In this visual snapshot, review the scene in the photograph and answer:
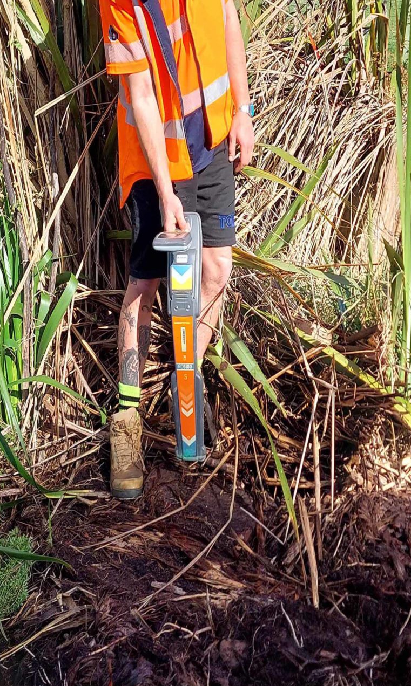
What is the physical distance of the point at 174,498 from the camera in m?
2.08

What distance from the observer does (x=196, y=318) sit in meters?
2.07

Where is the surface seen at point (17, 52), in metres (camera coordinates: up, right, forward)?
(0.81, -0.53, 2.22)

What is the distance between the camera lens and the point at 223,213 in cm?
221

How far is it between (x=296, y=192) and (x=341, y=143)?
1.14 ft

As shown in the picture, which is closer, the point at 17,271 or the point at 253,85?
the point at 17,271

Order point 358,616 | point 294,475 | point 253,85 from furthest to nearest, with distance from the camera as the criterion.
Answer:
point 253,85 > point 294,475 > point 358,616

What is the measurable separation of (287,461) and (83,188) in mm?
994

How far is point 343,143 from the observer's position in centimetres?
269

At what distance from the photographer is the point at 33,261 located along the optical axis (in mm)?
2220

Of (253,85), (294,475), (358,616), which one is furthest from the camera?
(253,85)

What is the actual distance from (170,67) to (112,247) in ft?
2.11

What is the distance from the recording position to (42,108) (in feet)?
6.89

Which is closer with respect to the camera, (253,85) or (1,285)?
(1,285)

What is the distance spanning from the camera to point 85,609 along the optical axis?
68.3 inches

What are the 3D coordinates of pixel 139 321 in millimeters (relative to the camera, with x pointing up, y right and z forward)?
(60, -189, 2244)

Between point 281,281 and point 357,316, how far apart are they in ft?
0.82

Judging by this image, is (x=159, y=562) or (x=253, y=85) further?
(x=253, y=85)

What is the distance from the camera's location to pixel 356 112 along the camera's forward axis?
272cm

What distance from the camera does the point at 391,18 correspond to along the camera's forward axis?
8.88 feet

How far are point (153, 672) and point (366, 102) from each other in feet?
6.48

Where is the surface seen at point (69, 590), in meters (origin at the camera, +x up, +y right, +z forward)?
(-0.56, -0.31, 1.76)

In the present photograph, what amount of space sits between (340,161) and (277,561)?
4.65ft
